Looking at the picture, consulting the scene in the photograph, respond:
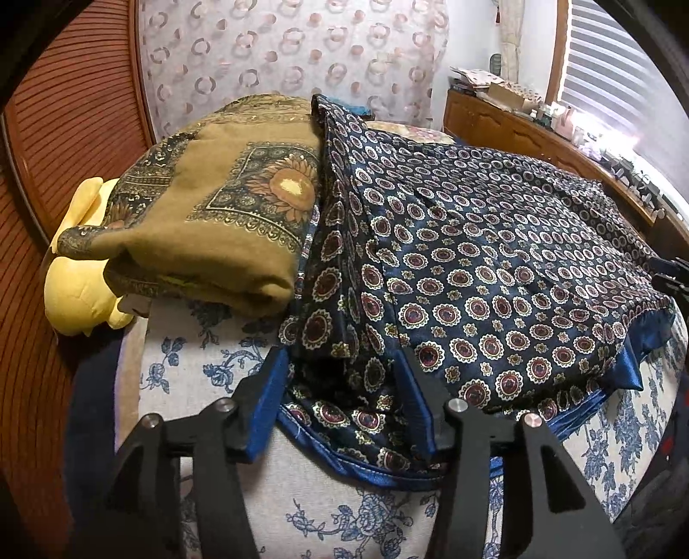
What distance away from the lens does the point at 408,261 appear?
0.159m

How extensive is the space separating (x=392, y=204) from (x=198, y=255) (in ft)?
0.443

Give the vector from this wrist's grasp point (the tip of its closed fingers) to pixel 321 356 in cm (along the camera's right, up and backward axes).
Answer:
(-0.8, 0.7, 3.0)

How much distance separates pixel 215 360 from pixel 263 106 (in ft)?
0.933

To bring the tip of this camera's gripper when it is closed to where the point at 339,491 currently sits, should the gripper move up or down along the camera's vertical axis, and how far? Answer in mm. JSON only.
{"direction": "down", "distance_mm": 54}

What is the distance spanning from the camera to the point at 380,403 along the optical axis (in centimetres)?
10.2

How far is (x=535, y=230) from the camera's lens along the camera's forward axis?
0.203 meters

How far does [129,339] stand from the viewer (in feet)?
1.255

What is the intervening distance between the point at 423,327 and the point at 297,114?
24.8cm

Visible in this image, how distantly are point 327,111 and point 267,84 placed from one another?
1806mm

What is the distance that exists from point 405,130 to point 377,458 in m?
1.483

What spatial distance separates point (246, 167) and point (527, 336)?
20.6 cm

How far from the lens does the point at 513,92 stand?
113.2cm

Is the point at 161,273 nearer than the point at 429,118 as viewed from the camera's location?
Yes

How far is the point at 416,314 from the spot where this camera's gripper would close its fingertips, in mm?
44

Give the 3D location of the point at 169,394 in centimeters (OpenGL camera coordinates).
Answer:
(-9.1, -5.8, -10.9)

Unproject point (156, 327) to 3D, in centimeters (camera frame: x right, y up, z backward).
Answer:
(-11.6, -2.6, -13.4)

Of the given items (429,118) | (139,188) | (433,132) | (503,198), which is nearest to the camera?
(139,188)

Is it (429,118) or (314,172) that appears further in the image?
(429,118)

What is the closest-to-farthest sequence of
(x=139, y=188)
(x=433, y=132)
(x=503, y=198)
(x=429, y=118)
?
(x=139, y=188) → (x=503, y=198) → (x=433, y=132) → (x=429, y=118)

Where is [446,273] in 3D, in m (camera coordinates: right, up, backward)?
(0.065, 0.007, -0.155)

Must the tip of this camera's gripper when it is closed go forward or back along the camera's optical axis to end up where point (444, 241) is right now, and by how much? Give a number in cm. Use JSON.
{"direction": "forward", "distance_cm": 4.6}

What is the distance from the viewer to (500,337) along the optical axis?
125mm

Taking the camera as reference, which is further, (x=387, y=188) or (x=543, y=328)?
(x=387, y=188)

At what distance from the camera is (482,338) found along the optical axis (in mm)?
125

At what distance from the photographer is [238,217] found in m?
0.118

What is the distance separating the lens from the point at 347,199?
0.503 ft
